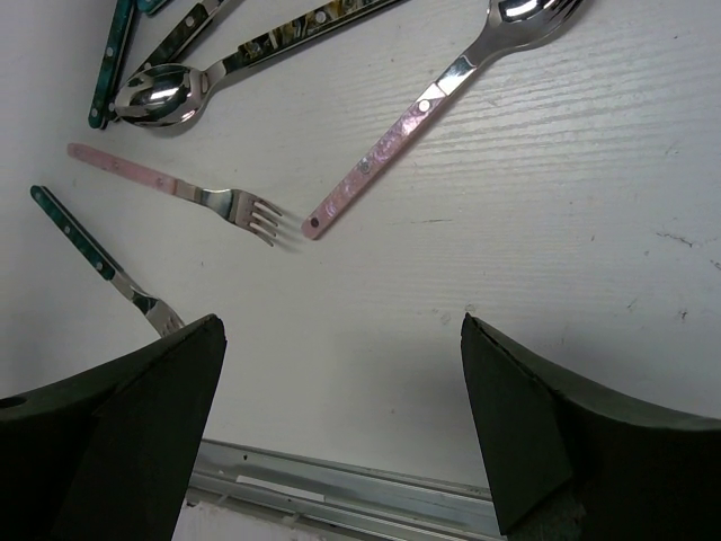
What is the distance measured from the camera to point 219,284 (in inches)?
12.30

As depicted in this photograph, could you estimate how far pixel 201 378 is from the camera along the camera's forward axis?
0.417 ft

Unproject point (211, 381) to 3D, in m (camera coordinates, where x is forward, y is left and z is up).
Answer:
(0.137, 0.047, -0.032)

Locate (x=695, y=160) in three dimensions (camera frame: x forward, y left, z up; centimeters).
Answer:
(19.7, -15.1, 5.3)

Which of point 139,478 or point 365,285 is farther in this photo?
point 365,285

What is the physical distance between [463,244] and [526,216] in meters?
0.035

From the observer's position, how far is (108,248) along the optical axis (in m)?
0.352

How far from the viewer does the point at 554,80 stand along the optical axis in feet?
0.706

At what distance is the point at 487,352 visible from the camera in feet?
0.394

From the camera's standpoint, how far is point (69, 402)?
0.075 m

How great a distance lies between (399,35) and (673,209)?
0.165 m

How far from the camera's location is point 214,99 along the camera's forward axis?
0.969 feet

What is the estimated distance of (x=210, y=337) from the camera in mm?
135

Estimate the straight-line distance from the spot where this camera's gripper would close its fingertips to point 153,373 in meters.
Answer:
0.065

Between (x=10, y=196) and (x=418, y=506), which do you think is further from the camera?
(x=10, y=196)

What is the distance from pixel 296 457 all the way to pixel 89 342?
21.3 cm

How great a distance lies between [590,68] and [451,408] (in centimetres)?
19.2

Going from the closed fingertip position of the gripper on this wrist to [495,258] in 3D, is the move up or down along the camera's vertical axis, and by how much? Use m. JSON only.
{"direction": "up", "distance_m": 0.027}

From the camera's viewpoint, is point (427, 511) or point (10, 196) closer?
point (427, 511)

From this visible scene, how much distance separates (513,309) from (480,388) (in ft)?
0.394

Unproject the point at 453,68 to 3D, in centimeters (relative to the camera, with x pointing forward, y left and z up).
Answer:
(22.8, -4.8, 10.9)

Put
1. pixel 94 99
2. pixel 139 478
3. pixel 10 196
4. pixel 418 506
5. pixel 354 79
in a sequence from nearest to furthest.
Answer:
pixel 139 478, pixel 354 79, pixel 418 506, pixel 94 99, pixel 10 196

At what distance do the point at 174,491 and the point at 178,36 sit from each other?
287mm

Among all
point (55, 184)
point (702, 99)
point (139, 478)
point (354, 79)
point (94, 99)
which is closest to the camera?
point (139, 478)

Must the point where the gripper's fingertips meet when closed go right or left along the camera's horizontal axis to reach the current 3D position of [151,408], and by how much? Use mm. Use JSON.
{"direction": "left", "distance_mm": 40}

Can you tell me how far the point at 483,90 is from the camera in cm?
22.9

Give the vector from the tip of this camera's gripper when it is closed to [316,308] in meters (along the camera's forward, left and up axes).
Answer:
(0.135, 0.022, -0.003)
